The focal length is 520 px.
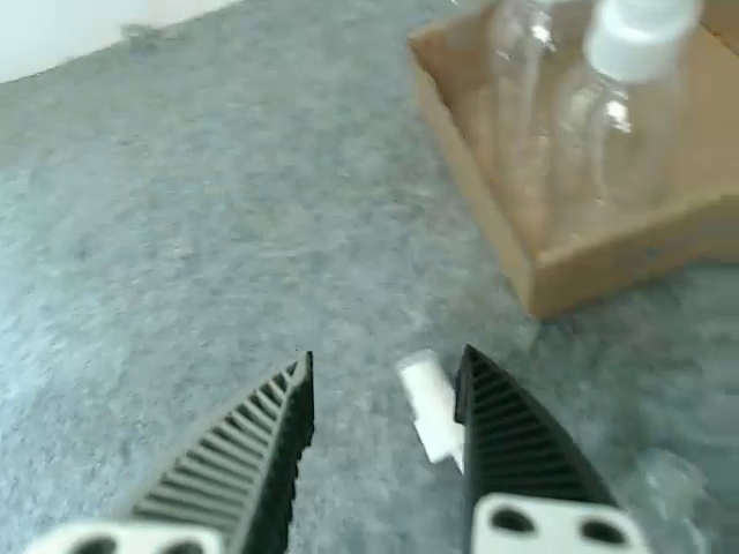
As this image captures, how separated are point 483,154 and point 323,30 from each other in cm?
17.2

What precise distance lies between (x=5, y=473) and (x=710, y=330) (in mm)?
334

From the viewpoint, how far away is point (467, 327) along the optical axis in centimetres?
23.3

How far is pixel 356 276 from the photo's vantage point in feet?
0.85

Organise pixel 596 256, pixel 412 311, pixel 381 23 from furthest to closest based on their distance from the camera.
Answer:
pixel 381 23, pixel 412 311, pixel 596 256

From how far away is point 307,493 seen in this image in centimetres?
21.8

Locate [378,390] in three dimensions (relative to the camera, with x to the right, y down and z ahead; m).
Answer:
(0.005, 0.049, 0.230)

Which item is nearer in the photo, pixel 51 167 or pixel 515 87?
pixel 515 87

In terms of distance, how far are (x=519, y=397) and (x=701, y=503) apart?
0.425 ft

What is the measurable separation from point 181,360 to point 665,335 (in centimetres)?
22.2

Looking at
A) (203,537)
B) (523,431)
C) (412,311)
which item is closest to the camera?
(203,537)

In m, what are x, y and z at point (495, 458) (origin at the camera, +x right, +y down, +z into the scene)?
(0.022, 0.030, 0.089)

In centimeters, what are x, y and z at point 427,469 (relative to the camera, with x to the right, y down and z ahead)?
(2.4, 7.6, 21.1)

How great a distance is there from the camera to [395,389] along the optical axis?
22.8cm

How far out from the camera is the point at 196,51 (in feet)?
1.32

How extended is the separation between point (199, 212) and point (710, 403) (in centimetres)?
27.3

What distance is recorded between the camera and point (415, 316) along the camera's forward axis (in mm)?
242

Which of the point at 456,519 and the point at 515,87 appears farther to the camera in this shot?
the point at 515,87

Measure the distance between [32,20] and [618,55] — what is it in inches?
18.22

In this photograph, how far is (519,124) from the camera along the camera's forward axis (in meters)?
0.28

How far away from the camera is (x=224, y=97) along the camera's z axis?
14.31 inches

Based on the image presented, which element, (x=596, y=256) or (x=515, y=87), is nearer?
(x=596, y=256)

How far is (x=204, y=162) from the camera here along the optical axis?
1.100 ft
